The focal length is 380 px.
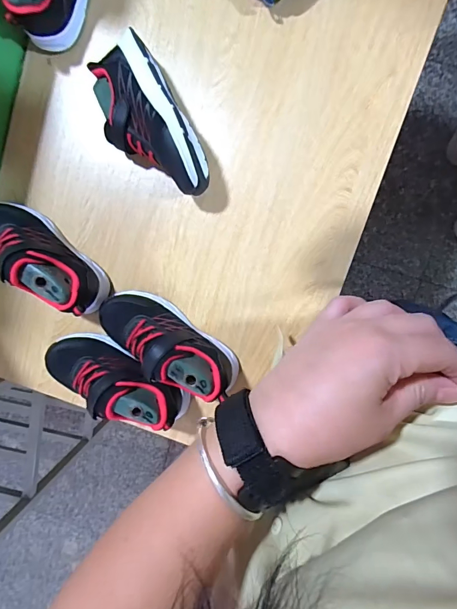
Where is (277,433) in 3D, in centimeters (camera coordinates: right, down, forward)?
(2.7, 7.1, 21.0)

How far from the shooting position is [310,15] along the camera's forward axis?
0.446 metres

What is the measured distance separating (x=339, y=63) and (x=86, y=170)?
1.097 feet

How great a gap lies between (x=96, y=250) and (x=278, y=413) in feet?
1.252

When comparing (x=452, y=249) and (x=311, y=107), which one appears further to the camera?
(x=452, y=249)

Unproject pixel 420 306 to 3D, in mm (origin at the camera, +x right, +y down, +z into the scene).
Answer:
(610, 8, 1218)

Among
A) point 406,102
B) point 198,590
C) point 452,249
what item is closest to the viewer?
point 198,590

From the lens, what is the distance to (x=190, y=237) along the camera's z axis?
19.40 inches

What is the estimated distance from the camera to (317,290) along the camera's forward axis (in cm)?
48.2

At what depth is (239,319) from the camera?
498mm

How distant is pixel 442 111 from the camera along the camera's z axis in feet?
3.674

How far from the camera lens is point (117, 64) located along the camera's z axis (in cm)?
42.1

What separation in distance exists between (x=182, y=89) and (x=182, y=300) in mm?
259

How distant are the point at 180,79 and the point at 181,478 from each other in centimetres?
44.4

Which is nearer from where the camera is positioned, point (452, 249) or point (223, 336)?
point (223, 336)

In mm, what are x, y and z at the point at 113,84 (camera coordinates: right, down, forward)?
(-128, -245, 425)

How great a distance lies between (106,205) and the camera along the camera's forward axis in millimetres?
501

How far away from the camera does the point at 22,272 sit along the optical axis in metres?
0.429

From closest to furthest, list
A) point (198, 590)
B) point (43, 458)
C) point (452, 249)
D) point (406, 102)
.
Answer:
point (198, 590), point (406, 102), point (452, 249), point (43, 458)

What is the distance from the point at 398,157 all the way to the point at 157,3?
89.4 cm

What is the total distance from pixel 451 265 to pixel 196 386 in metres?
1.070

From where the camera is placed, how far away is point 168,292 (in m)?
0.504

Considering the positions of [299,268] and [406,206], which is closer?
[299,268]
